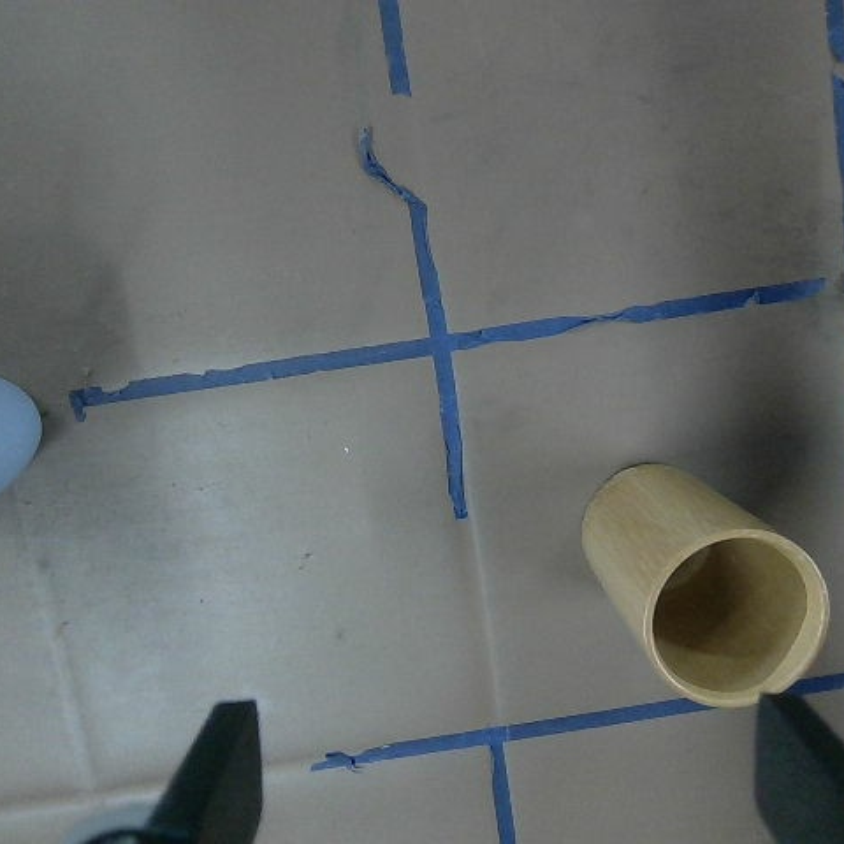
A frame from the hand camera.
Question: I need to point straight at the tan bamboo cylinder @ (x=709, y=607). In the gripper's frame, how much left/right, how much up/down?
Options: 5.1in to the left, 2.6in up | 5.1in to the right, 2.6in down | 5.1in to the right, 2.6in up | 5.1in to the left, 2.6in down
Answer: 5.1in to the right, 2.6in down

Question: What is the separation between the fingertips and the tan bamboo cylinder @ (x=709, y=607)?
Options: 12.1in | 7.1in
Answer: 12.1in

